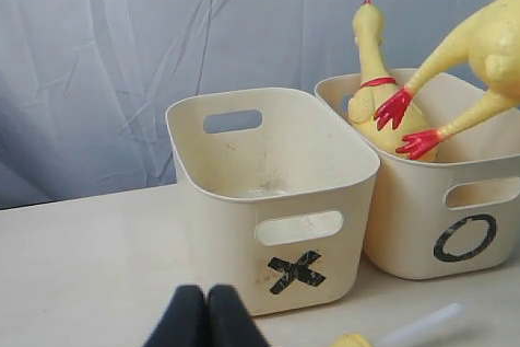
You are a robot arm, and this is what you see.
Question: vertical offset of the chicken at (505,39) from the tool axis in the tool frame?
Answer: Up 0.024 meters

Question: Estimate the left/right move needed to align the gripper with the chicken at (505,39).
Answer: Right 0.236 meters

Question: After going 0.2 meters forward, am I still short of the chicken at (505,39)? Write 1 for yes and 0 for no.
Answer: 1

